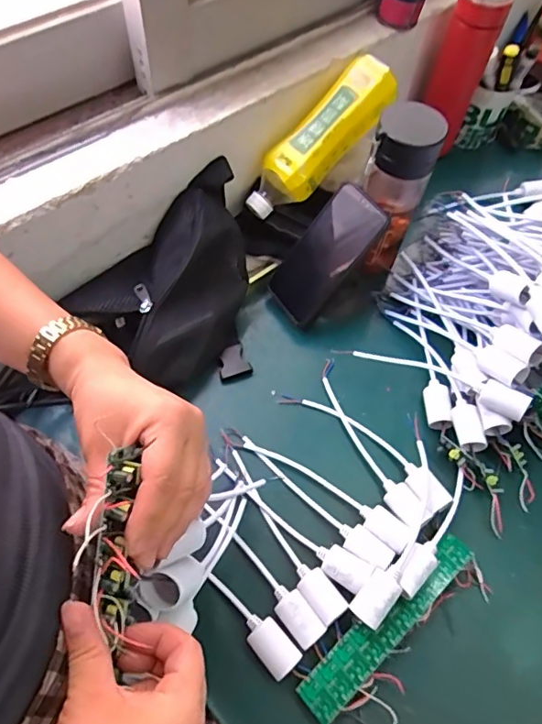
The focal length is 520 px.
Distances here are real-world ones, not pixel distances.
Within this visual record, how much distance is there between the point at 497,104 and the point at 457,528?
588mm

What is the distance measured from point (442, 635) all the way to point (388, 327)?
1.109ft

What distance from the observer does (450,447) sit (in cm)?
54.8

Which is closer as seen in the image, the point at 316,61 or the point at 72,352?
the point at 72,352

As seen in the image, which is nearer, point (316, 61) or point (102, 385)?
point (102, 385)

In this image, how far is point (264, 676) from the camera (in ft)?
1.507

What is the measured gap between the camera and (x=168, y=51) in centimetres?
49.8

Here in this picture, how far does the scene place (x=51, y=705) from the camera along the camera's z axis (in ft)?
0.939

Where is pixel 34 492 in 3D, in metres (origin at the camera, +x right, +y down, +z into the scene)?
(-0.139, 0.076, 0.305)

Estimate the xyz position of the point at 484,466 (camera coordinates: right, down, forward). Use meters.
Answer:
(0.223, 0.108, 0.547)

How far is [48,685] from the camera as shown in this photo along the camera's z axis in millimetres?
280

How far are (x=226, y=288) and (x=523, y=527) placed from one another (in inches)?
15.79

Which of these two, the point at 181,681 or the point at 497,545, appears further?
the point at 497,545

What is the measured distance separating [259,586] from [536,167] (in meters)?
0.744

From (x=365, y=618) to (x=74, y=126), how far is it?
21.23 inches

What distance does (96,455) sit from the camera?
313 millimetres

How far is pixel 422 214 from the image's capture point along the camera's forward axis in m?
0.732

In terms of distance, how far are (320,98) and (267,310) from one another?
248mm

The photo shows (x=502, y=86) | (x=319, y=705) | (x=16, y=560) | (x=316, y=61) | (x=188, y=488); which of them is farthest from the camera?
(x=502, y=86)

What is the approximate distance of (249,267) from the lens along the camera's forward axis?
64.6 cm

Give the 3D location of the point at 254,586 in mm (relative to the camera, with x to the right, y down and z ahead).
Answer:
(-16, 208, 488)

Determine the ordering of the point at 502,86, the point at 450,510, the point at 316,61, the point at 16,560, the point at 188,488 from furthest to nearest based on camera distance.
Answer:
1. the point at 502,86
2. the point at 316,61
3. the point at 450,510
4. the point at 188,488
5. the point at 16,560

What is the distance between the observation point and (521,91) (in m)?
0.801
